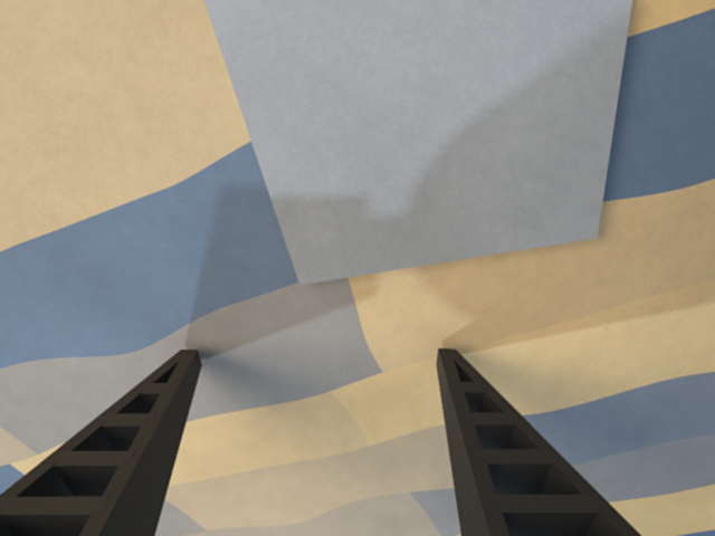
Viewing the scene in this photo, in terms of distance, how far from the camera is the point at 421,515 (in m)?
0.178

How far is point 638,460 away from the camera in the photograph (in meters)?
0.157

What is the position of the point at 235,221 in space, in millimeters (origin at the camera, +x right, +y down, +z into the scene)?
(-26, -10, 98)

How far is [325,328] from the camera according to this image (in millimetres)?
118

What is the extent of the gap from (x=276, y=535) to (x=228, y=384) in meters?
0.093

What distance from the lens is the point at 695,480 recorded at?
165 mm

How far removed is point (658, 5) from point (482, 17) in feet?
0.096

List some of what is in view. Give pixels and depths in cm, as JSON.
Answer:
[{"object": "tile", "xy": [426, 123], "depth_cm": 8.4}]

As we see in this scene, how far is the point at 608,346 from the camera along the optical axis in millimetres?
123

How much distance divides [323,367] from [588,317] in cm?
7.0

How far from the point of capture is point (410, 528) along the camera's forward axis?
0.605 feet

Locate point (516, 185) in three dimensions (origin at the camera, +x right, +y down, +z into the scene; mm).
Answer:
(31, -16, 92)

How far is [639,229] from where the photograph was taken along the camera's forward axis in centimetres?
10.1

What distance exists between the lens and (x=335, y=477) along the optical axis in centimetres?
16.0
